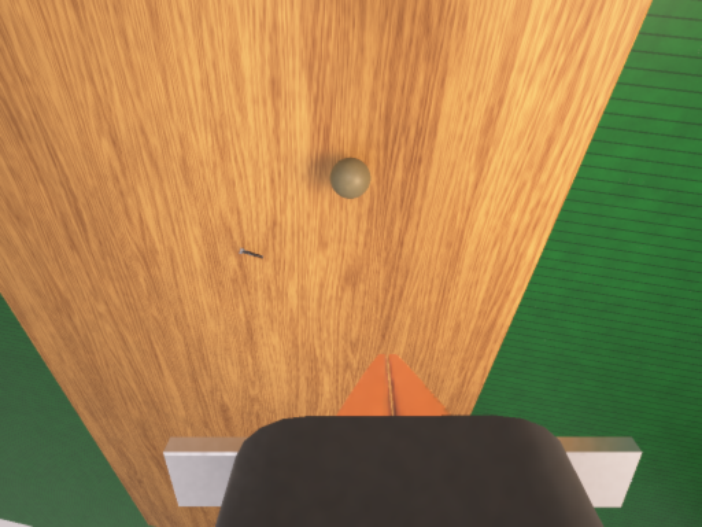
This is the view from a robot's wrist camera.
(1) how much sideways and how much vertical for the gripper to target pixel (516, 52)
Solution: Right: 0.125 m, up: 0.097 m
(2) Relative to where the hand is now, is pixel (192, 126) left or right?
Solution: Left
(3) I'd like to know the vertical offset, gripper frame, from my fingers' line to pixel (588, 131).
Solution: Up: 0.031 m
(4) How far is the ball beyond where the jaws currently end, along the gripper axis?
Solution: 0.303 m
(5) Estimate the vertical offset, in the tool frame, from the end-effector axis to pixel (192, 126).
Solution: Up: 0.022 m
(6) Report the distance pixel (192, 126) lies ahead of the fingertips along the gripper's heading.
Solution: 0.365 m
